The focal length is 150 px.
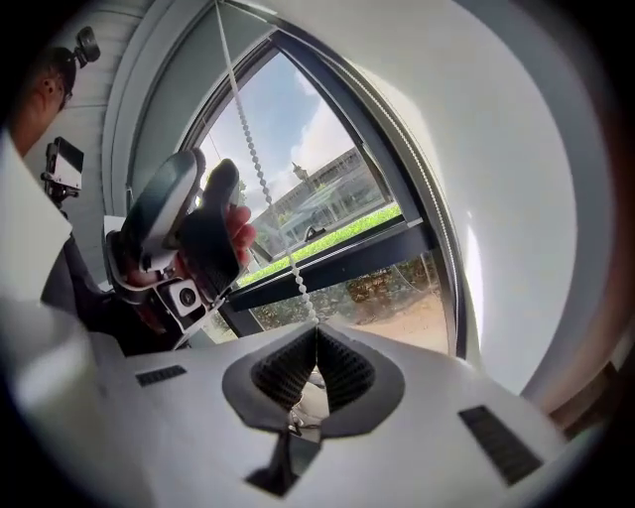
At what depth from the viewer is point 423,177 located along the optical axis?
0.22 meters

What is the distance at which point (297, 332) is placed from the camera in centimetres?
8.9

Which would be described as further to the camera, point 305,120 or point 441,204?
point 305,120

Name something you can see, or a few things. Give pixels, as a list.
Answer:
- bead chain (262, 181)

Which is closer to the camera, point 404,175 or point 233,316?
point 404,175

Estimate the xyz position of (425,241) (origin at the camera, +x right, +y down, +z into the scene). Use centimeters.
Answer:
(24.2, -2.2, 29.4)

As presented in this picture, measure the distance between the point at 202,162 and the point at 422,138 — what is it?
0.28m

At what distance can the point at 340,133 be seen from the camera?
0.48 meters

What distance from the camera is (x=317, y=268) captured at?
0.41 m

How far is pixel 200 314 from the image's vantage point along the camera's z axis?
0.410 feet

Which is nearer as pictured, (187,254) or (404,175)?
(187,254)

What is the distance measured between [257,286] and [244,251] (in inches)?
17.71

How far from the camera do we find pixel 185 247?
114 mm

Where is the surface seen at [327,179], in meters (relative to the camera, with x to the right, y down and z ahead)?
(0.045, -0.313, 0.611)

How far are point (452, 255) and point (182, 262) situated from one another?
432mm

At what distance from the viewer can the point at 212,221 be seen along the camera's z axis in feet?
0.38

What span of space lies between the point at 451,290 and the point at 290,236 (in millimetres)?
749

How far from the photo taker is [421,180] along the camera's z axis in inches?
8.98
